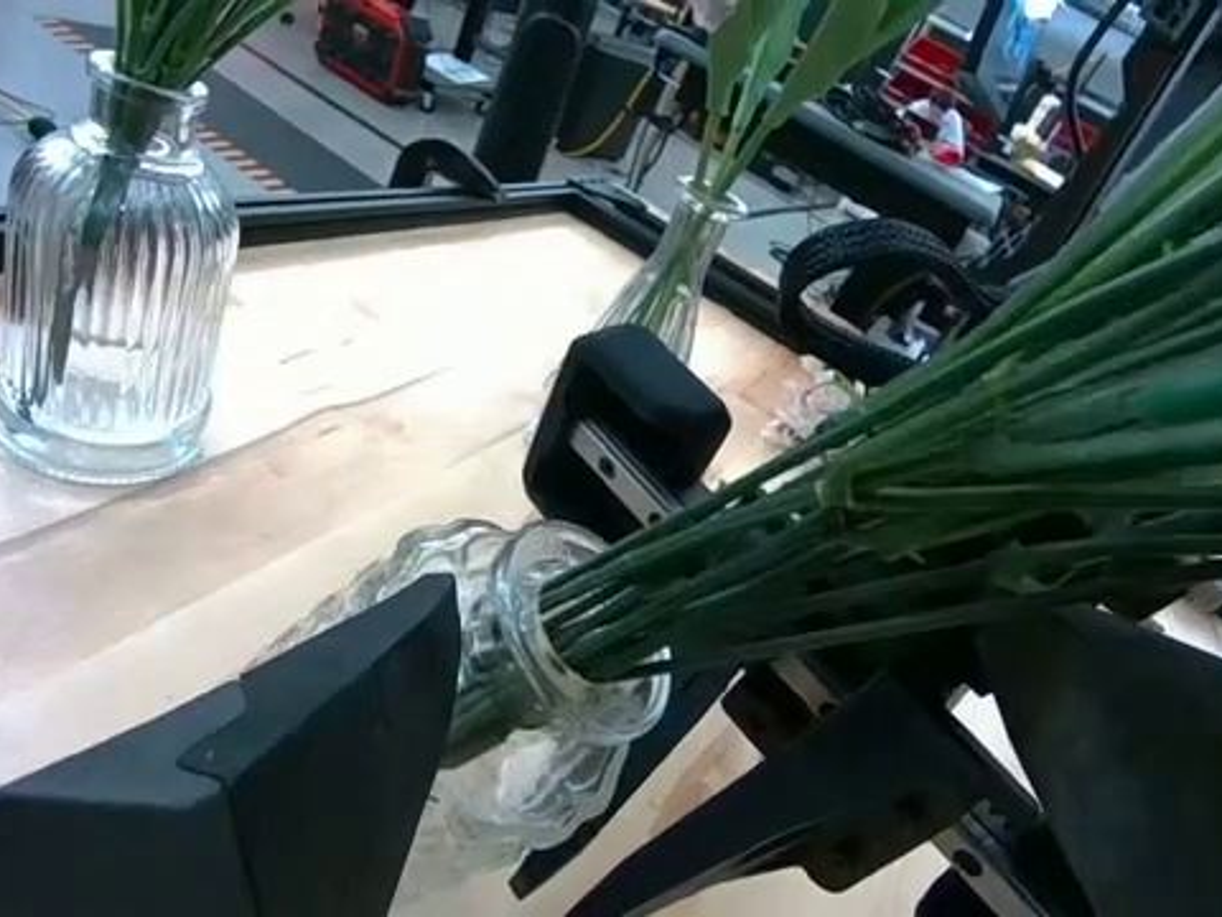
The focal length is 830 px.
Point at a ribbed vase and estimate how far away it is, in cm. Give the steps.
Pixel: (98, 281)
Edges: (96, 485), (136, 84)
Apparent size = √((136 - 96)² + (485 - 84)²) = 403 px
Real size ≈ 12.7 cm
Distance = focal length · real size / apparent size = 830 · 12.7 / 403 = 26.2 cm
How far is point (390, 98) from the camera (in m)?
3.64
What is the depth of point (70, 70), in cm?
257.0
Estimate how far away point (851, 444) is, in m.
0.10
